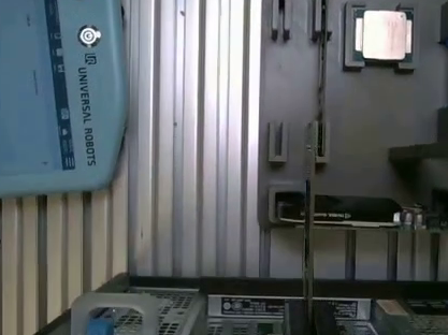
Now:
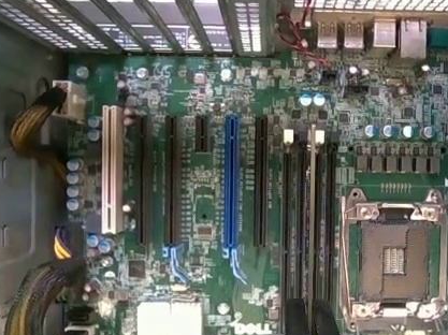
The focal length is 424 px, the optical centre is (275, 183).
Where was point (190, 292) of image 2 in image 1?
out of view
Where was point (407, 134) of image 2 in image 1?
out of view
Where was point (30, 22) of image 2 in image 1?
out of view
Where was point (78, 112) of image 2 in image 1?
out of view
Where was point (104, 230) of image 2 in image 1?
out of view
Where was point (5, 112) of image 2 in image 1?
out of view
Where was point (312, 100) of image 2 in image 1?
out of view
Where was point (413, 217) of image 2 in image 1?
out of view
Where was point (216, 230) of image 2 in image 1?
out of view
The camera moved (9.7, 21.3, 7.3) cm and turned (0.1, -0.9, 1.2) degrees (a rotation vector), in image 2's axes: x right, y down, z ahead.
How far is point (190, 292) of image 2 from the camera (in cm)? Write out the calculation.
Match in image 1: out of view, so can't triangulate
Depth by eye ~ 30.0 cm
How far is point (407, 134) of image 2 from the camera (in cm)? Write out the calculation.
Match in image 1: out of view, so can't triangulate
Depth by eye ~ 29.3 cm
